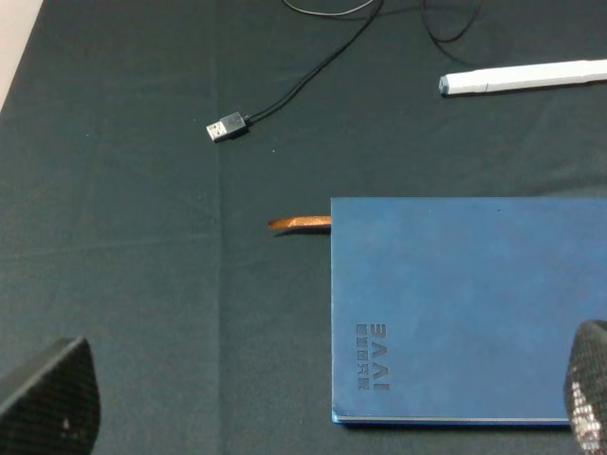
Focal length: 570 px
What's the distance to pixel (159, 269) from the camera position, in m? 0.399
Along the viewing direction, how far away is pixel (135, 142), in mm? 464
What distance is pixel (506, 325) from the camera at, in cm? 35.6
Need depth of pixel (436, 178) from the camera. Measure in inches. 17.1
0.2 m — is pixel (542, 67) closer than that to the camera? No
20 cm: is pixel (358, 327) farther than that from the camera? Yes
